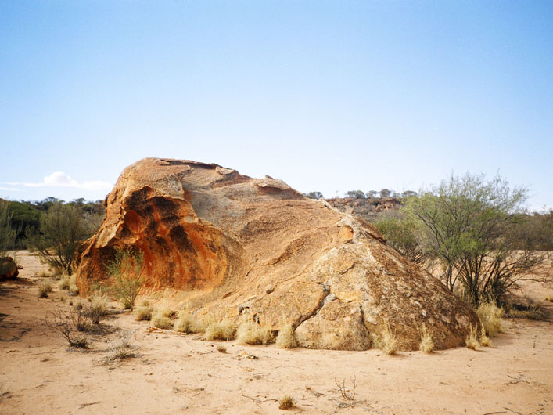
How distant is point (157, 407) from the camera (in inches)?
135

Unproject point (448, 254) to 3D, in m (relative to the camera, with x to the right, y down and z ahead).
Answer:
(4.39, 1.21, 9.02)

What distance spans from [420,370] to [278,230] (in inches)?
173

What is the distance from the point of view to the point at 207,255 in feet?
26.9

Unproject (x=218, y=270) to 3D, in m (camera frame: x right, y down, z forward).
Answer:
(-1.29, 1.41, 7.88)

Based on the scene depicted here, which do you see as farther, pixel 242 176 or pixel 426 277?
pixel 242 176

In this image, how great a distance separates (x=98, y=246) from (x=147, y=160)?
2.75 m

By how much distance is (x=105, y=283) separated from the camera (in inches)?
381

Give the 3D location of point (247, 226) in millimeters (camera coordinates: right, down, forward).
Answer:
(-676, 451, 8232)

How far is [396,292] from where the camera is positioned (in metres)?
5.96

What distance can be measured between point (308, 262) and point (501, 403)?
3.87 meters

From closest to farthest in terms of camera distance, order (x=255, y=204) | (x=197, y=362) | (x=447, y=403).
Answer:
(x=447, y=403)
(x=197, y=362)
(x=255, y=204)

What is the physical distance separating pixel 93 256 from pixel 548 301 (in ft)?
43.7

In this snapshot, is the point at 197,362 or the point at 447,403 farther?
the point at 197,362

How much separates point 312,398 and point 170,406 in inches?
56.6

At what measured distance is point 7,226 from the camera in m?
8.77

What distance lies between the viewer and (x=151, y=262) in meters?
9.17

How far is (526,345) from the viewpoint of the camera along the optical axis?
6068 mm

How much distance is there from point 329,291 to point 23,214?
1054 inches

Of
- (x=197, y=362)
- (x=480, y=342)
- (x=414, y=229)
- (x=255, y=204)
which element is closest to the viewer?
(x=197, y=362)

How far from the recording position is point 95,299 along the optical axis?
7.29 m

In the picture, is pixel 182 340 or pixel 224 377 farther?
pixel 182 340

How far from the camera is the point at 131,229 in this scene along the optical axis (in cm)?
921
